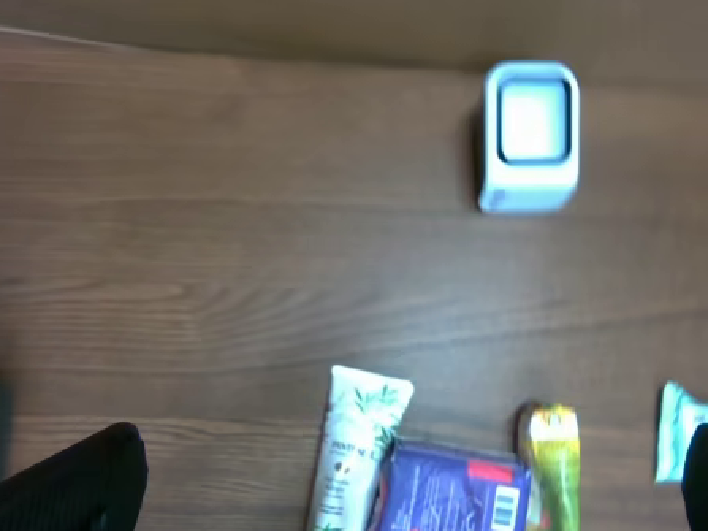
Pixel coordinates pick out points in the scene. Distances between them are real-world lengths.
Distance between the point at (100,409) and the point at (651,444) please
Approximately 512 millimeters.
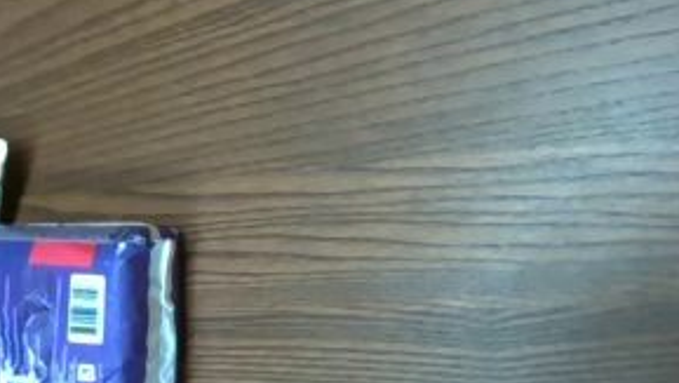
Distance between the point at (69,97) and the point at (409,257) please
Approximately 226 millimeters.
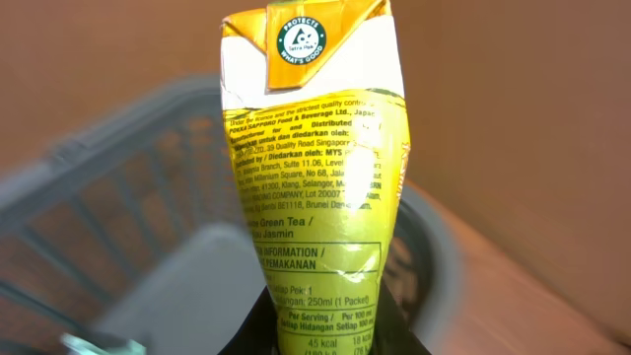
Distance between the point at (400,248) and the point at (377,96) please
Approximately 553 millimeters.
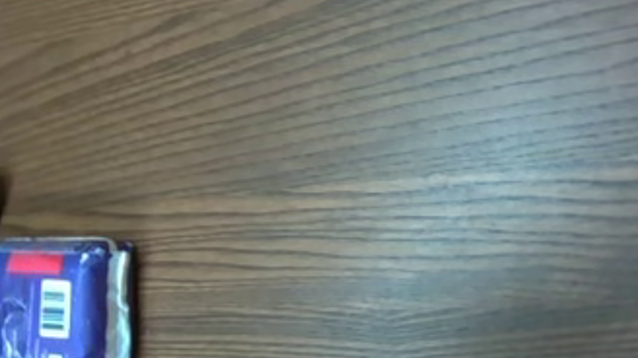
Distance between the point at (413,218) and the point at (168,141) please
Approximately 164 millimeters.
